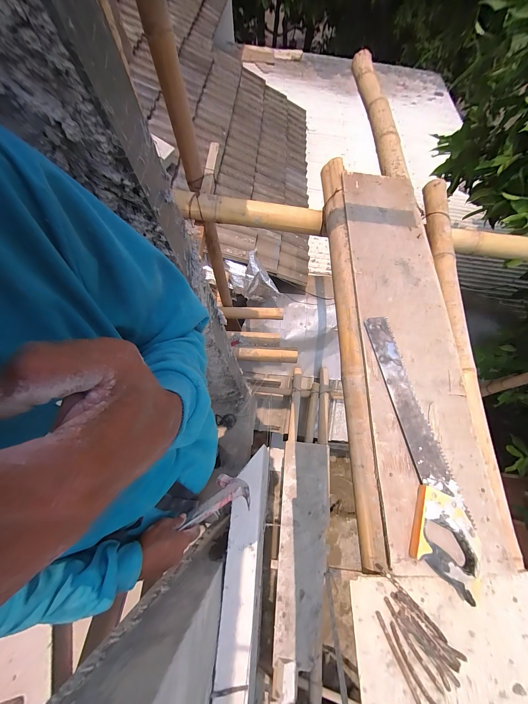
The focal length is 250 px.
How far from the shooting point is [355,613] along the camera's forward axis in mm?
413

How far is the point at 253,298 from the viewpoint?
83.15 inches

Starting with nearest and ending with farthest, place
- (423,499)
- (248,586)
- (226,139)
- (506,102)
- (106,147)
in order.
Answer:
(106,147) < (423,499) < (248,586) < (506,102) < (226,139)

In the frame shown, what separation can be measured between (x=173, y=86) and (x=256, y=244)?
139.7 cm

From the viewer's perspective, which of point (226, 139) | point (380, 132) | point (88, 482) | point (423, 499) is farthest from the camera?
point (226, 139)

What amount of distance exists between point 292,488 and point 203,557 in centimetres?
163.9

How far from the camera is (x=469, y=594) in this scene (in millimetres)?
406

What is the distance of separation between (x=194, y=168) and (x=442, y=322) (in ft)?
3.321

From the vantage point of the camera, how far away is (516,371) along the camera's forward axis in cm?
186.9

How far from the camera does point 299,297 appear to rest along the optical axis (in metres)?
2.337

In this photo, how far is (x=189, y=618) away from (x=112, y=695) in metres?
0.148

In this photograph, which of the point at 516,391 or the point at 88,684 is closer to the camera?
the point at 88,684

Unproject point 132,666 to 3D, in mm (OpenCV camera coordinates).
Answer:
(-165, 396, 315)

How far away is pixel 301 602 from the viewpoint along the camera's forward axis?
1.824 m

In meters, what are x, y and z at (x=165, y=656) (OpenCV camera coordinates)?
(-0.130, 0.400, 0.330)

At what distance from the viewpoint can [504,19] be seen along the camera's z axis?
3.686 feet

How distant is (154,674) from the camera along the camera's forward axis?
0.303 m

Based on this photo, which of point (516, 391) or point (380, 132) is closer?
point (380, 132)

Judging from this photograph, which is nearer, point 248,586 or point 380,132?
point 248,586

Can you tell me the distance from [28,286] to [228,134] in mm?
2800

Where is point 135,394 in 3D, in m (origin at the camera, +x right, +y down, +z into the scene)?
(-0.063, 0.021, 0.122)

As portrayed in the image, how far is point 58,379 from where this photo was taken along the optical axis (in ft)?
0.322

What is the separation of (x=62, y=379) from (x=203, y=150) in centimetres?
258.5
